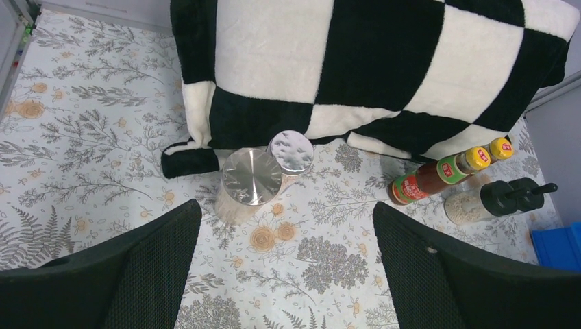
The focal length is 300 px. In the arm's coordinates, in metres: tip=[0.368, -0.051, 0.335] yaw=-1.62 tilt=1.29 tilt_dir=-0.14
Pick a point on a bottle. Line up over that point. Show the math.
Bottle: at (440, 174)
Where the gripper would land: (221, 261)
Gap right in the picture ≈ 0.308 m
Gap up in the picture ≈ 0.126 m
Picture right, in the arm's axes = (cos(yaw), sin(yaw)) = (cos(-1.62), sin(-1.62)) = (-0.049, -0.999)
Picture up, in the arm's axes = (-sin(yaw), cos(yaw)) = (0.999, -0.049)
Move = gap right * picture right + gap up * picture up = 0.308 * (-0.049, -0.999) + 0.126 * (0.999, -0.049) = (0.111, -0.314) m
Goal = tip + move = (0.368, -0.051) + (0.111, -0.314) = (0.479, -0.365) m
Distance to move = sqrt(0.111^2 + (-0.314)^2) = 0.333 m
Lined up before moving (within 0.02 m)? 0.333 >= 0.02, so no
